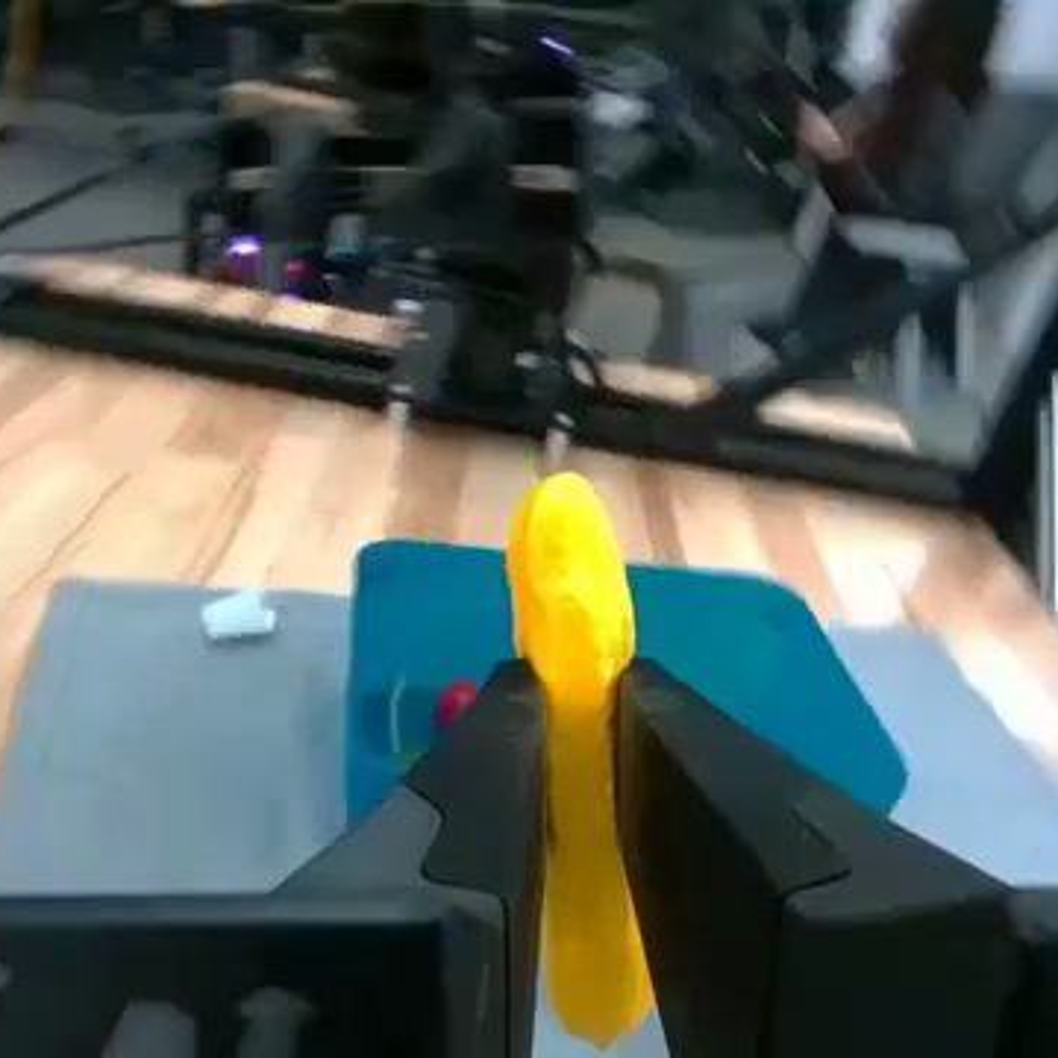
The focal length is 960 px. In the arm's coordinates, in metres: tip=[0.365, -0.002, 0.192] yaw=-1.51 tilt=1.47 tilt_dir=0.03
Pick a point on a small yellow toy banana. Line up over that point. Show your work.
Small yellow toy banana: at (571, 733)
Going straight down, the gripper lands at: (574, 704)
Gap right in the image ≈ -0.001 m
Gap up in the image ≈ -0.008 m
Image right, in the arm's axes = (cos(yaw), sin(yaw)) = (cos(-1.51), sin(-1.51)) = (0.061, -0.998)
Image up, in the arm's axes = (-sin(yaw), cos(yaw)) = (0.998, 0.061)
Move = gap right · image right + gap up · image up = -0.001 · (0.061, -0.998) + (-0.008) · (0.998, 0.061) = (-0.008, 0.001) m
New position = tip + move = (0.365, -0.002) + (-0.008, 0.001) = (0.357, -0.001) m
Distance to move = √((-0.008)² + 0.001²) = 0.008 m
Lined up to begin with (within 0.02 m)? 0.008 < 0.02, so yes
